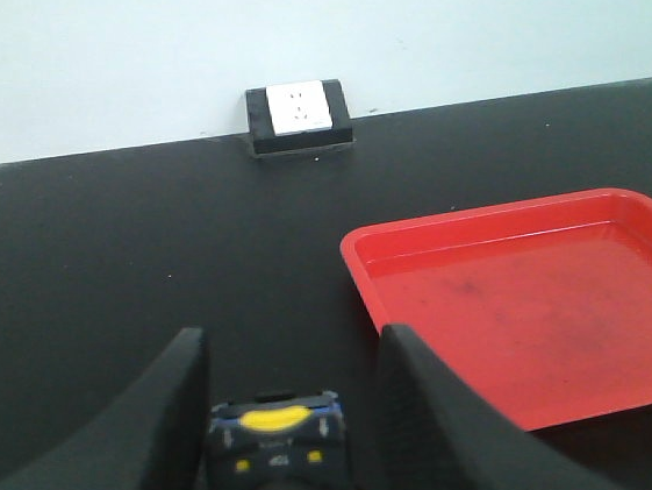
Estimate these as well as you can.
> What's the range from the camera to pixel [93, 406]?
approximately 45 centimeters
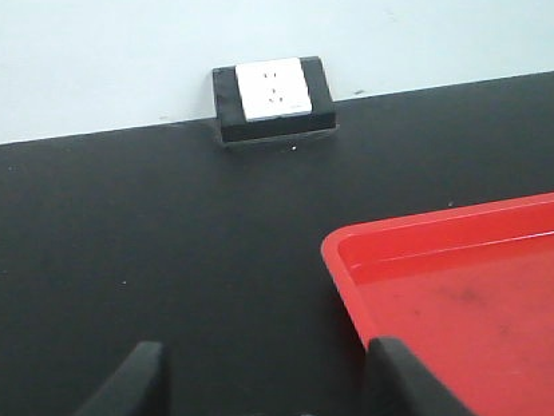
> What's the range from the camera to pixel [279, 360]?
approximately 50 centimeters
